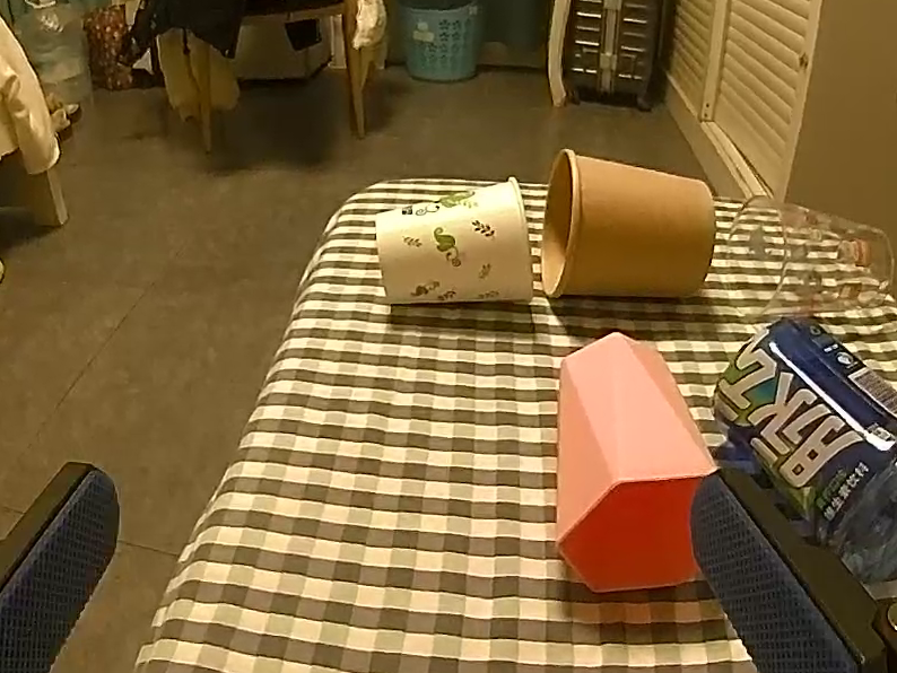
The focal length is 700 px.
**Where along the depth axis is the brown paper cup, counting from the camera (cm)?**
Approximately 36.1 centimeters.

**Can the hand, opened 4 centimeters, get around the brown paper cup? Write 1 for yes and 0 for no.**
0

